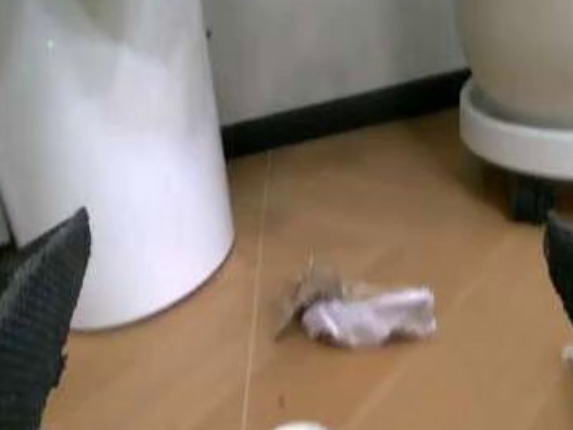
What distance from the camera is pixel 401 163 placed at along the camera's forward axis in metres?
1.037

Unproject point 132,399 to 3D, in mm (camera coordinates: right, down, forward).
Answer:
(-195, 175, 654)

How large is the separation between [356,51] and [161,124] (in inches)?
23.21

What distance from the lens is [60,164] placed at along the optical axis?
70.2 cm

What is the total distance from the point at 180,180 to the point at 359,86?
575 millimetres

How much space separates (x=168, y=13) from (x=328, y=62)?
54.7 centimetres

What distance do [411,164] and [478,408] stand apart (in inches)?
20.54

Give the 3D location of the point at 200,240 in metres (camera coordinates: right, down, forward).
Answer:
(-0.134, 0.031, 0.815)

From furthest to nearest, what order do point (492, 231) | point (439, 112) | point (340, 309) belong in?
point (439, 112) → point (492, 231) → point (340, 309)

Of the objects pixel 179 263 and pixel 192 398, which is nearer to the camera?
pixel 192 398

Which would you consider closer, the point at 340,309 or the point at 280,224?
the point at 340,309

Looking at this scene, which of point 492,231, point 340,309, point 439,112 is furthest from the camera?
point 439,112

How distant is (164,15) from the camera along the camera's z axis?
715 mm

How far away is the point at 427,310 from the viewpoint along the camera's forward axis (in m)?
0.622

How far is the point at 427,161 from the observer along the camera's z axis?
1.021m

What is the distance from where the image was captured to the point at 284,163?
1160 millimetres

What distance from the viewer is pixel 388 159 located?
3.474 ft

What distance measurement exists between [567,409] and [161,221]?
533 millimetres

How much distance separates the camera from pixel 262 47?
1.190 metres

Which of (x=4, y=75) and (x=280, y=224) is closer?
(x=4, y=75)

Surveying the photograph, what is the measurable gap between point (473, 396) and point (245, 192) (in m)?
0.616

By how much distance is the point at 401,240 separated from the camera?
0.817 meters

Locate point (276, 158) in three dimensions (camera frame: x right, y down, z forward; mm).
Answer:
(-24, -95, 1196)
